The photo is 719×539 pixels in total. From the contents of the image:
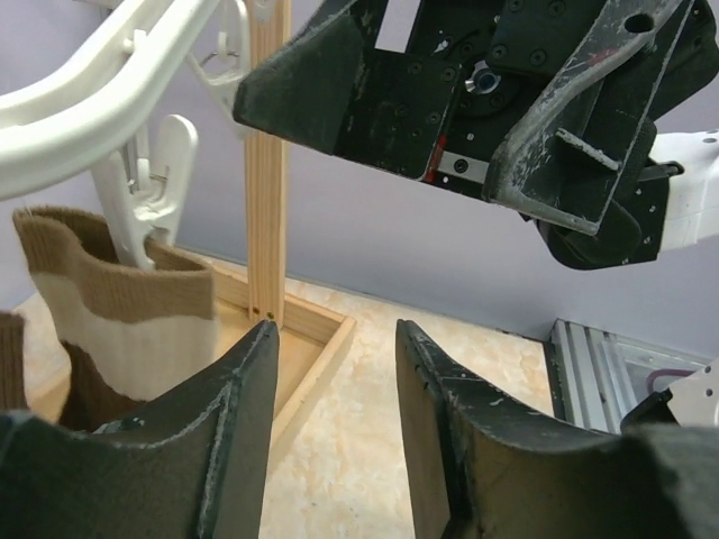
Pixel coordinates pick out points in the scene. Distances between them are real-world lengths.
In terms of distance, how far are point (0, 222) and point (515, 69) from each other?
0.639m

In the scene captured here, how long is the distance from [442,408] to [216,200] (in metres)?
0.775

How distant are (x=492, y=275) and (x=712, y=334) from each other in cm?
33.4

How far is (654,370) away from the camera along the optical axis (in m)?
0.713

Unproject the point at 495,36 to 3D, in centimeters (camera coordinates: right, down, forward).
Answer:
(5.3, -9.1, 19.1)

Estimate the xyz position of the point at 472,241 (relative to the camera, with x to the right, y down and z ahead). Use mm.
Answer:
(172, -42, 751)

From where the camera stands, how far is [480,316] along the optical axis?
815 millimetres

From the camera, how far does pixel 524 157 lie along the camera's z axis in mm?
120

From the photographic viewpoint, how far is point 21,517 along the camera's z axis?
31 millimetres

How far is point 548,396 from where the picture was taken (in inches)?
25.46

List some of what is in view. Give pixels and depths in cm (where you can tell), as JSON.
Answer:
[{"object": "brown-and-cream cuff", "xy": [133, 314]}, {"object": "white clip", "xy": [155, 180], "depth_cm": 13.9}]

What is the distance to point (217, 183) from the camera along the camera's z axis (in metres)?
0.785

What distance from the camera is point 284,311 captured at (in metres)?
0.646

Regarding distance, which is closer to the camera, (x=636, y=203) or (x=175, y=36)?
(x=175, y=36)

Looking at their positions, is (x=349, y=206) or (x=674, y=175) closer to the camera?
(x=674, y=175)

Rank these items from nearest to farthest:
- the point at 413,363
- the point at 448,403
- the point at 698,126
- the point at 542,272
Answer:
the point at 448,403, the point at 413,363, the point at 698,126, the point at 542,272

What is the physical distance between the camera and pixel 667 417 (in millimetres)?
453

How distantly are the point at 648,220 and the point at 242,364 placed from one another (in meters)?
0.268
